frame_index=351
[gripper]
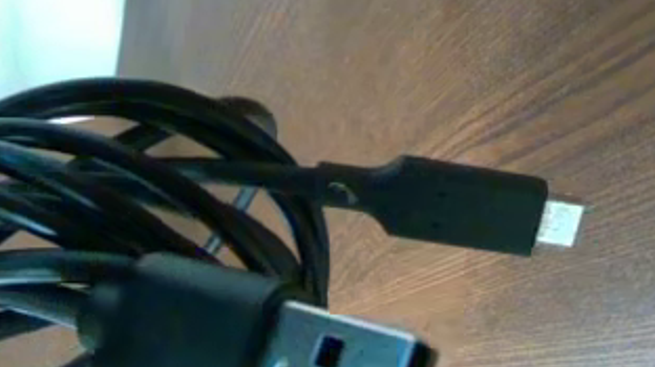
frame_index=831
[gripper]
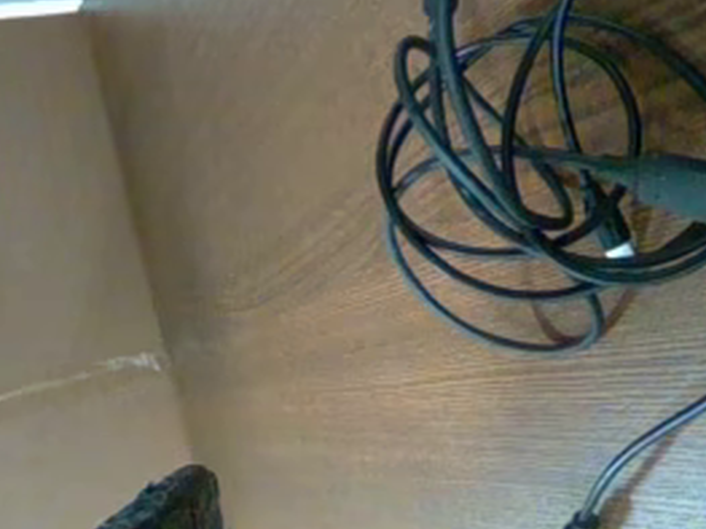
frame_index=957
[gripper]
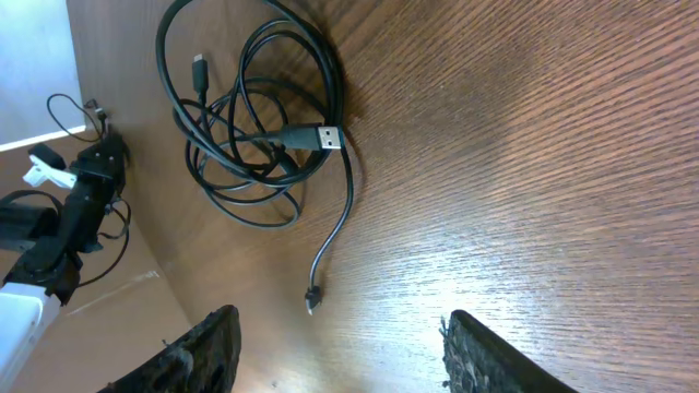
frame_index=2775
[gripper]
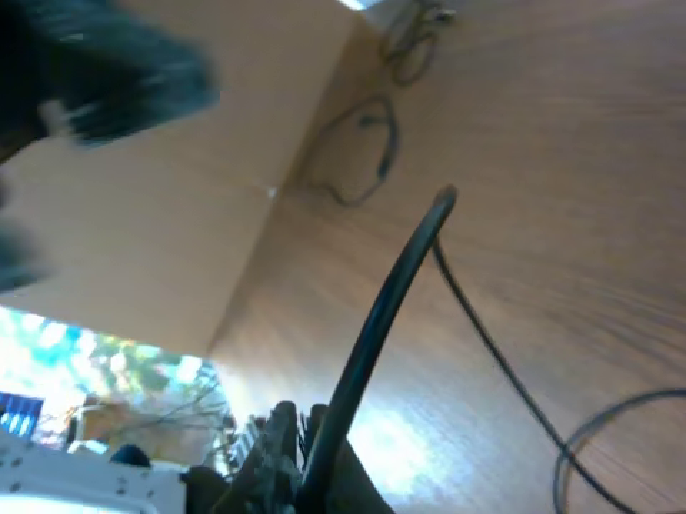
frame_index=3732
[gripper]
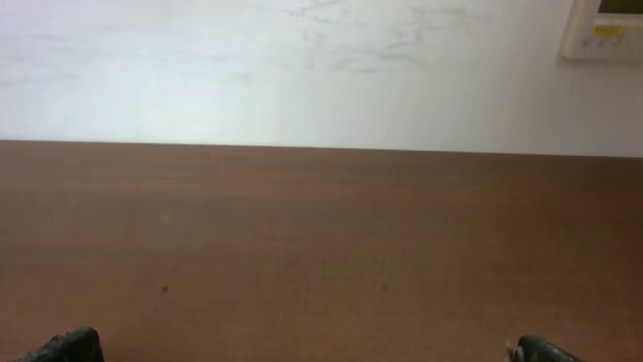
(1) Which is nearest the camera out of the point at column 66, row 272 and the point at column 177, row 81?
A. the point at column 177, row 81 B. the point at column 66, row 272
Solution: B
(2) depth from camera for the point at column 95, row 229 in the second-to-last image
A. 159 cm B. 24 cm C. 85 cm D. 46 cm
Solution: C
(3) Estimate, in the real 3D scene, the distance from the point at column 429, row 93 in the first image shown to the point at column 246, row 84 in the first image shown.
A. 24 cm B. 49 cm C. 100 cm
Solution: A
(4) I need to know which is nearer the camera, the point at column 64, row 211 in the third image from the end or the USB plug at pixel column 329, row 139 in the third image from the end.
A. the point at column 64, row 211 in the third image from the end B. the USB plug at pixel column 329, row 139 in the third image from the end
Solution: B
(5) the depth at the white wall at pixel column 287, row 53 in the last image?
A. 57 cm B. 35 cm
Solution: A
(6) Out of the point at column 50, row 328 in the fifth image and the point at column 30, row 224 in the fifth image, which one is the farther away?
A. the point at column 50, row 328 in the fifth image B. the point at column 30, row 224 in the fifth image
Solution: B
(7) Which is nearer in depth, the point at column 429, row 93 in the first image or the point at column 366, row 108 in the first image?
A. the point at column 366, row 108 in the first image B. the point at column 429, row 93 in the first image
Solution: B
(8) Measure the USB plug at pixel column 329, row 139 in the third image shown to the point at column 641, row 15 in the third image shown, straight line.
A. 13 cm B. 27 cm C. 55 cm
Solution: A
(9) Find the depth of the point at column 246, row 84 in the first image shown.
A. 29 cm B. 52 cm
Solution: B
